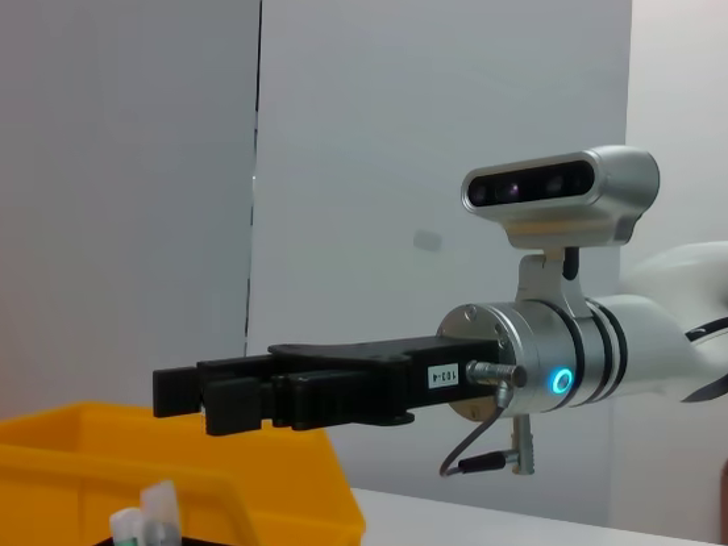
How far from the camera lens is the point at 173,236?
761 millimetres

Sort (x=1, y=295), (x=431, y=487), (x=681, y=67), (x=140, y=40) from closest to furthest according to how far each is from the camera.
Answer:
(x=1, y=295) → (x=140, y=40) → (x=431, y=487) → (x=681, y=67)

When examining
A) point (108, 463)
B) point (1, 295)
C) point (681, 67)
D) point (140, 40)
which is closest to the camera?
point (108, 463)

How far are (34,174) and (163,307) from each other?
200mm

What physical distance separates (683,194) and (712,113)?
0.27m

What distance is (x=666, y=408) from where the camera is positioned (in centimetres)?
274.3

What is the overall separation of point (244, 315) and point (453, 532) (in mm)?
338

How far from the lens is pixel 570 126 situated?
0.85m

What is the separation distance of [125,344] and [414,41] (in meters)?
0.45

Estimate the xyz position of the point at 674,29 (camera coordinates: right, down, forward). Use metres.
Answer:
(0.988, -0.776, 2.580)

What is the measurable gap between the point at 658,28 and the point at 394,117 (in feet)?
6.66

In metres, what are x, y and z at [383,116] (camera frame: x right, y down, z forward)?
(0.022, -0.173, 0.883)

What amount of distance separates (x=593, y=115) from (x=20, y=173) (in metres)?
0.56

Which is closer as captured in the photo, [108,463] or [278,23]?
[108,463]

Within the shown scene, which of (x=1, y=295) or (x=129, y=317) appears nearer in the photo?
(x=1, y=295)

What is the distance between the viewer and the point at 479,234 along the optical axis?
0.87 metres

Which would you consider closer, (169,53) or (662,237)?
(169,53)

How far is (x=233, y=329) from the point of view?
0.88 meters

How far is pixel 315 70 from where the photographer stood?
895 mm

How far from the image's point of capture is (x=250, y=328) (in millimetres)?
910

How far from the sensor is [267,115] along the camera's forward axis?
35.59 inches

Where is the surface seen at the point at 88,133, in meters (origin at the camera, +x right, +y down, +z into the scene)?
(-0.219, -0.111, 0.643)

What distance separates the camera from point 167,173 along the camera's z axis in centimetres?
74.9
